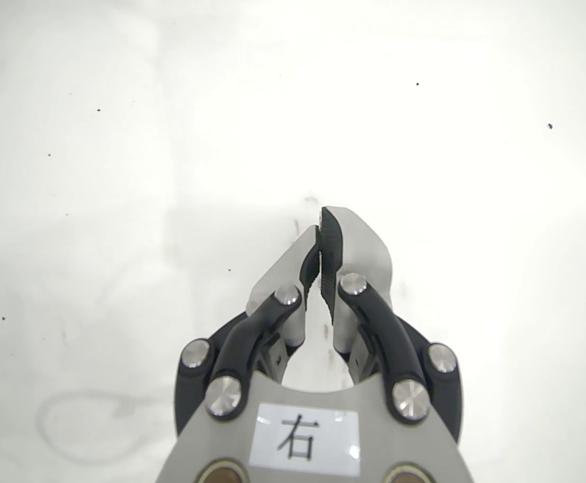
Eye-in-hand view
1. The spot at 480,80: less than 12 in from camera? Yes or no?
Yes.
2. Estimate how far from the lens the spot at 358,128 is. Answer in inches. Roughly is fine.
6 in.
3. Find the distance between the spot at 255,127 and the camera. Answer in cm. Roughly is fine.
14 cm.
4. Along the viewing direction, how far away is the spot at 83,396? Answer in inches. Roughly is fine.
6 in.
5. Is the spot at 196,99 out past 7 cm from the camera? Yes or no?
Yes.
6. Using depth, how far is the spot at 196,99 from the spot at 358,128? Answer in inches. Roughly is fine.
4 in.
